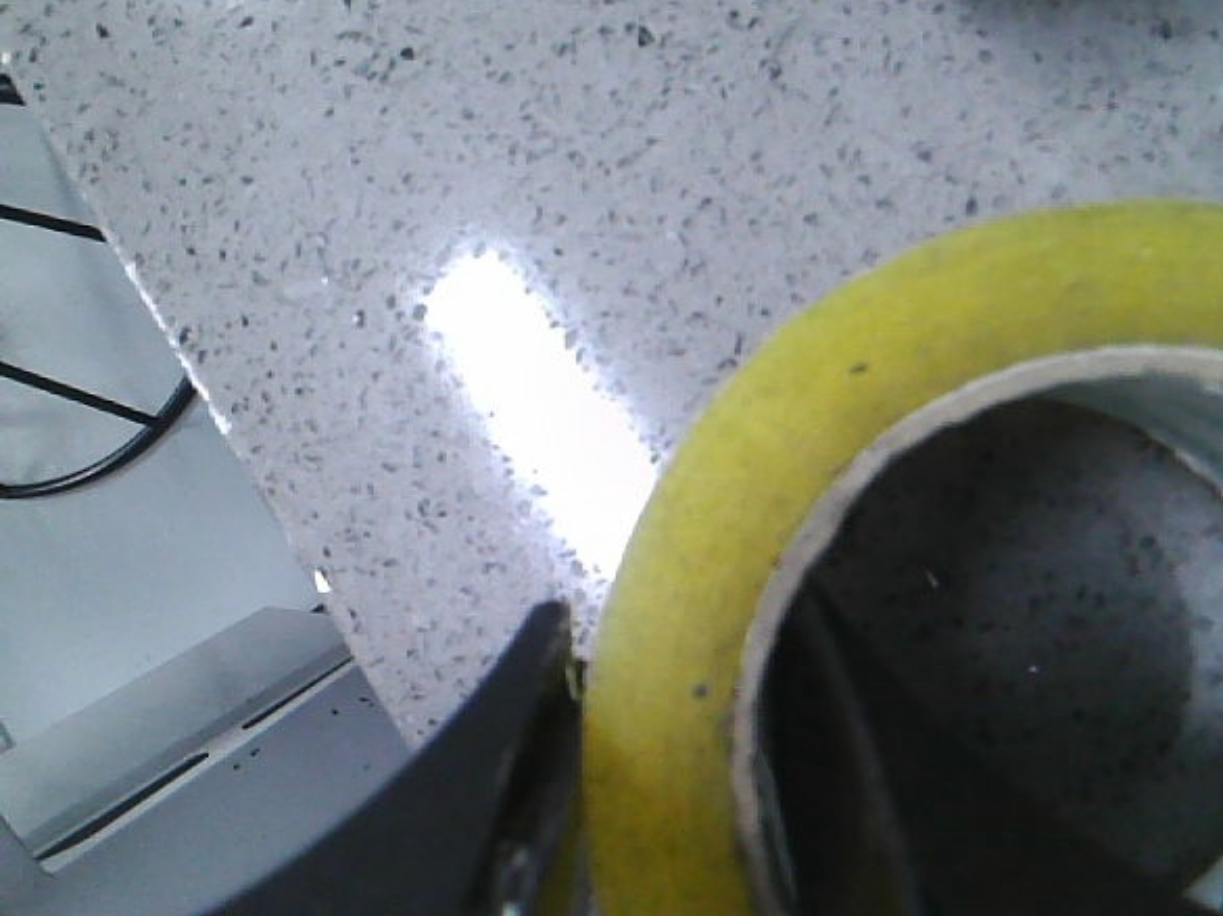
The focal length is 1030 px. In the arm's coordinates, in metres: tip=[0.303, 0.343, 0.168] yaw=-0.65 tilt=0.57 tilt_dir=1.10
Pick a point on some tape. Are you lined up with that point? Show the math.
Tape: pixel (1165, 316)
Going straight down, the gripper lands at: (687, 673)
Offset right in the image ≈ 0.052 m
Offset up in the image ≈ 0.036 m
Image right, in the arm's axes = (cos(yaw), sin(yaw)) = (cos(-0.65), sin(-0.65)) = (0.796, -0.605)
Image up, in the arm's axes = (-sin(yaw), cos(yaw)) = (0.605, 0.796)
Move = offset right * image right + offset up * image up = 0.052 * (0.796, -0.605) + 0.036 * (0.605, 0.796) = (0.063, -0.003) m
Target = tip + move = (0.303, 0.343) + (0.063, -0.003) = (0.366, 0.340) m
Length of the move = sqrt(0.063^2 + (-0.003)^2) = 0.063 m
Lined up (within 0.02 m)? 0.063 >= 0.02, so no
